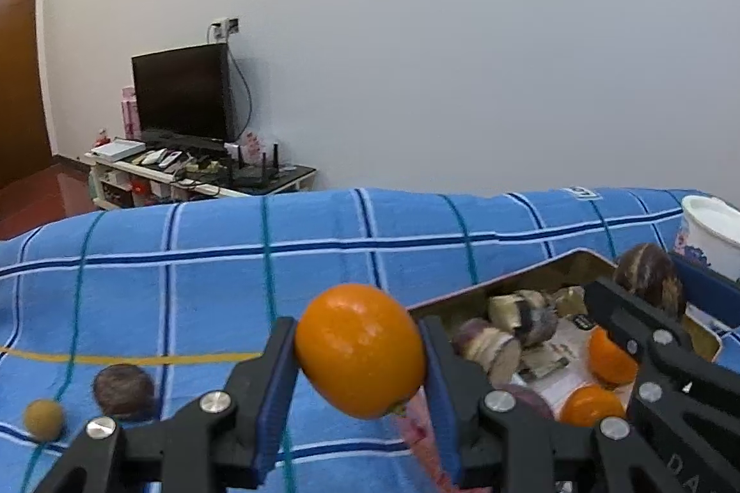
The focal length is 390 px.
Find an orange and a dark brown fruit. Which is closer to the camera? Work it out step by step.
Orange: pixel (360, 350), depth ≈ 9.6 cm
Dark brown fruit: pixel (125, 391), depth ≈ 18.5 cm
Depths: 9.6 < 18.5
Closer to the camera: orange
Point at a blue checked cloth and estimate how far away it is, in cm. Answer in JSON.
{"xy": [171, 278], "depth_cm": 26.8}
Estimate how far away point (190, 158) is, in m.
1.641
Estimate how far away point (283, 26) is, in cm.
142.9
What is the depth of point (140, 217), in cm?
29.4
